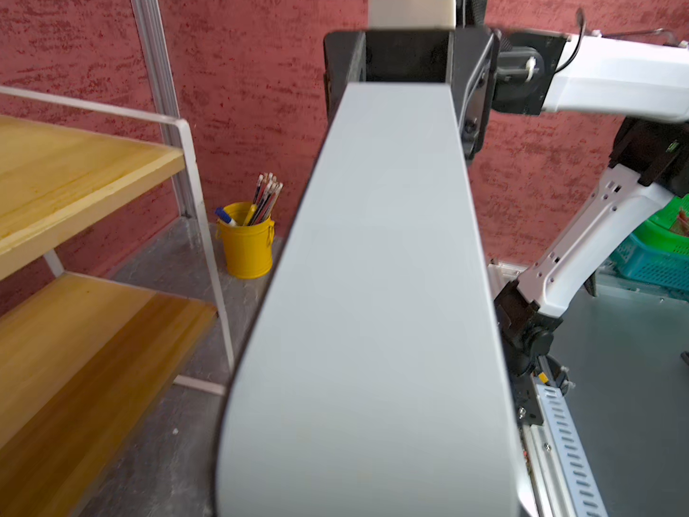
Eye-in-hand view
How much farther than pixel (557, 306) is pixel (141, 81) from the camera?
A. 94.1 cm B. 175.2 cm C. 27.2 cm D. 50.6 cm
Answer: C. 27.2 cm
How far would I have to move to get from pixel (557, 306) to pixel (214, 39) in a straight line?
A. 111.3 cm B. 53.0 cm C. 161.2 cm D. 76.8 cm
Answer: D. 76.8 cm
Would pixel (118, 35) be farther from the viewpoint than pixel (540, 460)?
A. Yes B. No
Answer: A. Yes
